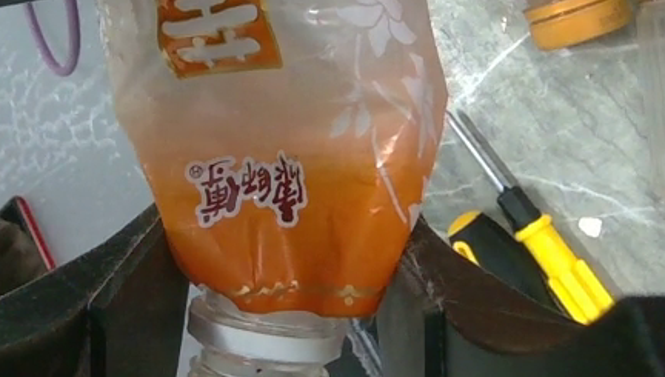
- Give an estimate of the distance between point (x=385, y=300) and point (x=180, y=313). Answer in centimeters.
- Best guess: 4.0 centimeters.
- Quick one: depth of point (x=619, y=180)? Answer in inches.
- Roughly 12.0 inches from the viewpoint.
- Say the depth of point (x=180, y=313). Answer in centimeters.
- 12.7 centimeters.
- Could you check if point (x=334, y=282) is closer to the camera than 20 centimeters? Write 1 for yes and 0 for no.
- 1
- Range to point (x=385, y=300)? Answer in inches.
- Point (x=385, y=300) sits about 4.4 inches away.
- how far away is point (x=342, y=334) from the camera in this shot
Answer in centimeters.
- Somewhere near 11.8 centimeters.
